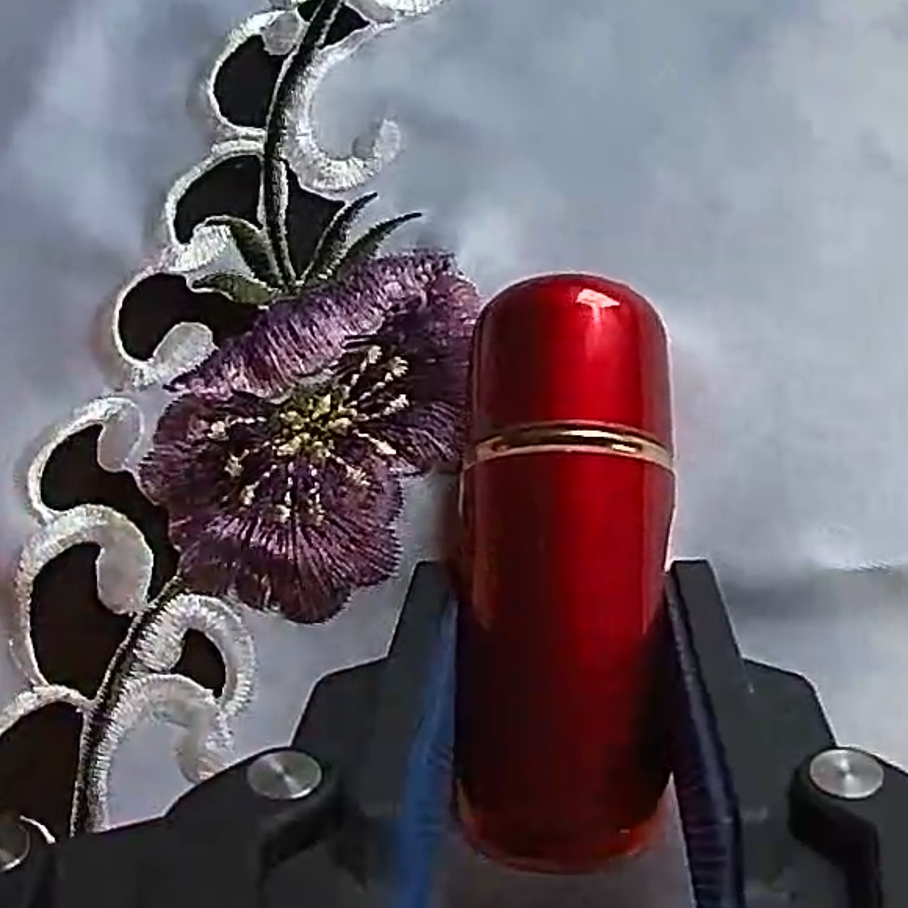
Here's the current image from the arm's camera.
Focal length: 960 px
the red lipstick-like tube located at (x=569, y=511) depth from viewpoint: 0.104 m
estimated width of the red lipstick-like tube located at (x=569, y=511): 0.025 m
